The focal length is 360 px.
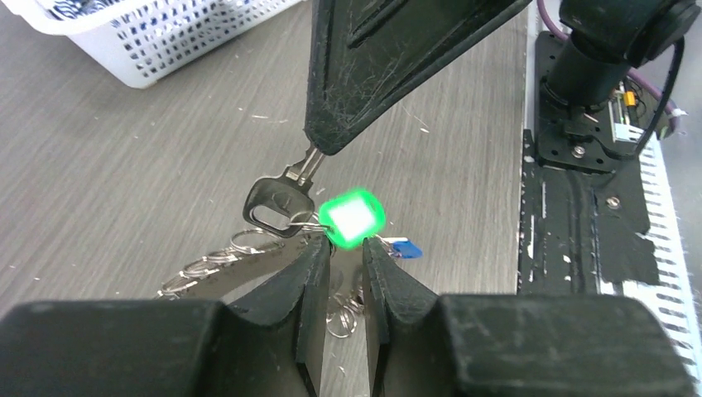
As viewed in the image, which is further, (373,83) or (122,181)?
(122,181)

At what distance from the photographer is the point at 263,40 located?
1.431ft

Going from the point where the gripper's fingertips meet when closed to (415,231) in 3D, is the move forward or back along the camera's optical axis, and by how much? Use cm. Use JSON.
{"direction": "forward", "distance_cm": 15.5}

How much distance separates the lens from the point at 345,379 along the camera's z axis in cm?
24.7

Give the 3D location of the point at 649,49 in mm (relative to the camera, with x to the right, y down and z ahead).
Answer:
(227, -116, 269)

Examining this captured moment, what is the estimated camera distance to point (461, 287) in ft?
0.916

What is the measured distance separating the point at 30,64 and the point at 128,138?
191 mm

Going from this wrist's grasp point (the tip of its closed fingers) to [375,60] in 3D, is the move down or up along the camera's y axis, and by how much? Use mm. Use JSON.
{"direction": "up", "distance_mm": 62}

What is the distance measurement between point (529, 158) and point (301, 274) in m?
0.312

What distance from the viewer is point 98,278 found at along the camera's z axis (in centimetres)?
28.6

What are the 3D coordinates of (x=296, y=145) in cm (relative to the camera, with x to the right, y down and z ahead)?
(-5.3, -5.5, 35.3)

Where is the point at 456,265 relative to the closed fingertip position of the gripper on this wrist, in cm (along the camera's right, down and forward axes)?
(8.8, 3.5, 13.9)

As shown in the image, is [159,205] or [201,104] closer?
[159,205]

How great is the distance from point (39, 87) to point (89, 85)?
0.056 metres

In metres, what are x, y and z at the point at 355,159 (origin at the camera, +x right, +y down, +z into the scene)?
(0.005, -0.040, 0.343)

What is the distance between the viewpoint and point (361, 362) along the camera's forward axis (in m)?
0.252

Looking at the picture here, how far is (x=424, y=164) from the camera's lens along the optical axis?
0.340 m

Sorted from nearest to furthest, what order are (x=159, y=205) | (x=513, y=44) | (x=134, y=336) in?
(x=134, y=336), (x=159, y=205), (x=513, y=44)

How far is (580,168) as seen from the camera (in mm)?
328

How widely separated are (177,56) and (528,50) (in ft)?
1.332

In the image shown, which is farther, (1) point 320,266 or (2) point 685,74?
(2) point 685,74

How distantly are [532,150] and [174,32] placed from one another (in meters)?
0.378

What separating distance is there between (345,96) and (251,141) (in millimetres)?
263

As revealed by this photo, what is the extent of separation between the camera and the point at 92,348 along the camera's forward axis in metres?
0.031

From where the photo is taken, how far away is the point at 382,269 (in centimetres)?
10.3

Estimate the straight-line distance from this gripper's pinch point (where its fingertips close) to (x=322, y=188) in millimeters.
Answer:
182

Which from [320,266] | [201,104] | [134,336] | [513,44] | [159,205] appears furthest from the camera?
[513,44]
